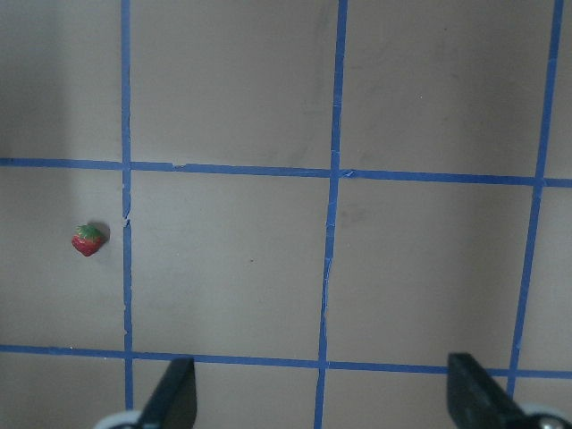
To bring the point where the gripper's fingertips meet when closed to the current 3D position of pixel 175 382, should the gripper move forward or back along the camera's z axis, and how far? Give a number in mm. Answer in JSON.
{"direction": "back", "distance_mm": 34}

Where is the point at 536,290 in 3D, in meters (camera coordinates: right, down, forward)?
(0.301, 0.091, 0.499)

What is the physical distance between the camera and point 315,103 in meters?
0.473

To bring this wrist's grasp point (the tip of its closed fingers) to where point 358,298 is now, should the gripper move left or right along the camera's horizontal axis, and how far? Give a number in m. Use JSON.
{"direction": "right", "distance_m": 0.075}

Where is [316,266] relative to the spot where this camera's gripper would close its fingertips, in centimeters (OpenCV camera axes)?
(2.3, 0.4, 34.0)

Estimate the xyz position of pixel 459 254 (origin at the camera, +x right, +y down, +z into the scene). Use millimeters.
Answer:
(206, 46, 495)

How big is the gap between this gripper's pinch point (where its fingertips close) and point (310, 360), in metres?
0.378

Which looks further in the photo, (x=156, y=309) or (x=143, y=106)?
(x=156, y=309)

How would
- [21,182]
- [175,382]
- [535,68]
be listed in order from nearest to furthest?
[175,382] < [535,68] < [21,182]

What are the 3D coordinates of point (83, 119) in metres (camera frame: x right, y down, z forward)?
(-0.236, -0.112, 0.480)

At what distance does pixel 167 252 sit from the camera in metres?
0.501

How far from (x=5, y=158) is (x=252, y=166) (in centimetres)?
29.2

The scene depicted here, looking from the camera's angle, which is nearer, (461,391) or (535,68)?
(461,391)

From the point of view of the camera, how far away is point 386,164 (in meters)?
0.481

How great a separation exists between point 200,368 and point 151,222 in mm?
193

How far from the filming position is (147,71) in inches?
18.55

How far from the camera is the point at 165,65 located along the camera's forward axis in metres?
0.470

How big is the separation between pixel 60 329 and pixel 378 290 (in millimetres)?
398

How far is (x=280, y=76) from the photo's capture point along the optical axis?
0.469m

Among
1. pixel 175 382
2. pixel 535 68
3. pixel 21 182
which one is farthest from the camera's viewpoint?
pixel 21 182

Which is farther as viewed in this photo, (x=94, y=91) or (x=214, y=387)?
(x=214, y=387)

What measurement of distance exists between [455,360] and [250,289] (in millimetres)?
382

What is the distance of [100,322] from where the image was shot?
515mm

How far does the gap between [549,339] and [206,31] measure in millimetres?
548

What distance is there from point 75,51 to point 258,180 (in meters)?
0.254

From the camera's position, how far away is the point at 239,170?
485 millimetres

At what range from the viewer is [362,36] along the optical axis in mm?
461
